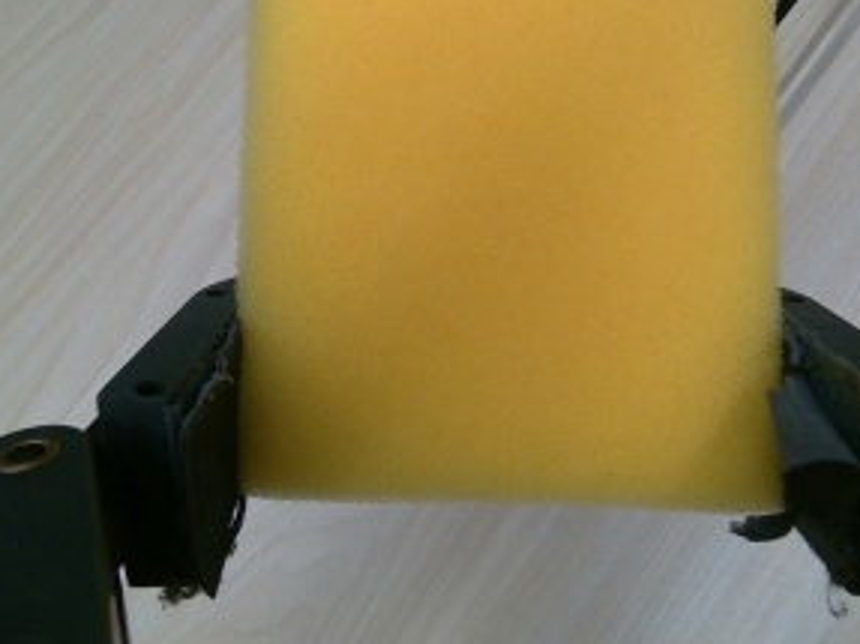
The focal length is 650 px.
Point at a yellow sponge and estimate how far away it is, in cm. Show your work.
Pixel: (510, 247)
Edge pixels: (244, 217), (774, 217)
Size in pixels = 774 - 244 = 530 px
Actual size ≈ 6.8 cm
Distance from the camera = focal length * actual size / size in pixels = 650 * 6.8 / 530 = 8.3 cm
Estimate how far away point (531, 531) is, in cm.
21.3
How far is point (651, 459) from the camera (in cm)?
7.9
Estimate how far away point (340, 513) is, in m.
0.22
